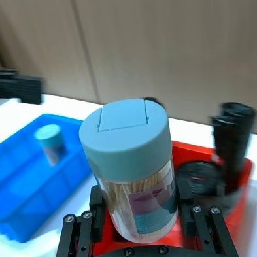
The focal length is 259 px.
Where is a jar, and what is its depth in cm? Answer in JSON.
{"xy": [130, 171], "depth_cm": 11.6}
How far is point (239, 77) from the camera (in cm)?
48.9
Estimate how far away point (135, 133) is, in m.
0.117
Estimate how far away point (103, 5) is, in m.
0.569
